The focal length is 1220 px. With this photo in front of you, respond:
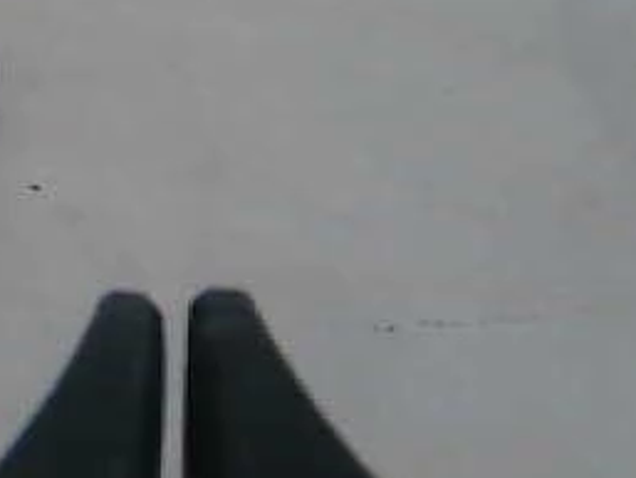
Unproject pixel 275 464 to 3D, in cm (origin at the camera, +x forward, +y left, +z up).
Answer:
(8.8, 0.3, -1.5)

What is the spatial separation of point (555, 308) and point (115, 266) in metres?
0.131

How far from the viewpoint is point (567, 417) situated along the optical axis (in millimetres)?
352

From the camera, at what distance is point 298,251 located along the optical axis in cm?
38.2

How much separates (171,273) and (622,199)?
0.505 feet

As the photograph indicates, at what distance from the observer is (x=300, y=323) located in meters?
0.362

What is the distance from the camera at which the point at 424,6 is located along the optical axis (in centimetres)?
48.7

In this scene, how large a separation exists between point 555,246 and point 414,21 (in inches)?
4.86

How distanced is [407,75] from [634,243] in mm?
102

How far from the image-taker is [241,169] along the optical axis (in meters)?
0.404

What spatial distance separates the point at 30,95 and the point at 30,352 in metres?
0.114

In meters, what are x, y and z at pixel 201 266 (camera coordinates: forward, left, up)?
(0.372, 0.035, -0.008)

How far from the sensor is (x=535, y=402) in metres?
0.354

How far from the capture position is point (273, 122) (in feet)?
1.391

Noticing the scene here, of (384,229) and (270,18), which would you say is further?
(270,18)

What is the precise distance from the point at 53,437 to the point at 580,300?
1.018ft

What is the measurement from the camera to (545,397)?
35.6 cm

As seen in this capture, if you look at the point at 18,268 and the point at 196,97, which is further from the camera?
the point at 196,97

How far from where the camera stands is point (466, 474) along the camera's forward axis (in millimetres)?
335

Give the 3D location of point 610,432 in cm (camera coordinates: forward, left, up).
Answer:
(35.1, -7.7, -5.0)
